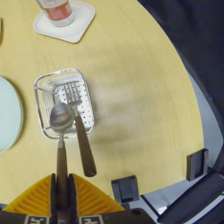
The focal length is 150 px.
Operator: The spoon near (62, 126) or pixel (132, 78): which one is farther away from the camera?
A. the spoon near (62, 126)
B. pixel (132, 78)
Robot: B. pixel (132, 78)
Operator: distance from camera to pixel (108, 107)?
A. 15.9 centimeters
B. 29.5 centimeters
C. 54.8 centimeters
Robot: B. 29.5 centimeters
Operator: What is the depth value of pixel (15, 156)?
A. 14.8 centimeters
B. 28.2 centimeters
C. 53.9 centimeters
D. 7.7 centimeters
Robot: B. 28.2 centimeters
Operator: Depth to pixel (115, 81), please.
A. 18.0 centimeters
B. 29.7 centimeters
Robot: B. 29.7 centimeters
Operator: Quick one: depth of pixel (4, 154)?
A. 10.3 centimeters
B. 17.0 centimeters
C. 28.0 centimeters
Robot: C. 28.0 centimeters
